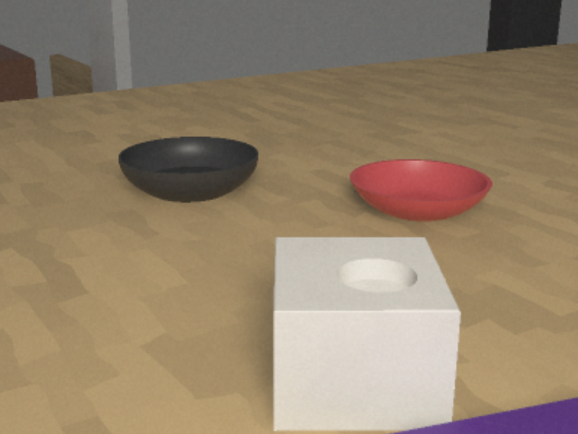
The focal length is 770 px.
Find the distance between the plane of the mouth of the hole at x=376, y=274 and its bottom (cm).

0.8

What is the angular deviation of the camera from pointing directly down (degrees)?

70

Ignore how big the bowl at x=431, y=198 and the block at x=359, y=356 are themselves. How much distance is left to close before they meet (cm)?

11.7

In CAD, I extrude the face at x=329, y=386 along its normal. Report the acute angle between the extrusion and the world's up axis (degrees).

90

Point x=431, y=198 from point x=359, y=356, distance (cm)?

24.4

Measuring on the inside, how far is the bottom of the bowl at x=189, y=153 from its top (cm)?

1.9

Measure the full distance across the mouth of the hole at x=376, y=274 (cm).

2.9

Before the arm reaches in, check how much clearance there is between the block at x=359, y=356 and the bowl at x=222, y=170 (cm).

16.1

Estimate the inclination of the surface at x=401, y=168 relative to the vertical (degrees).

36

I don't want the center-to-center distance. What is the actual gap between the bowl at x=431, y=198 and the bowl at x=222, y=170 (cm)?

6.2

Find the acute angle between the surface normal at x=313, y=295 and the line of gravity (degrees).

0

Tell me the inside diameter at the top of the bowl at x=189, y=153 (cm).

8.7

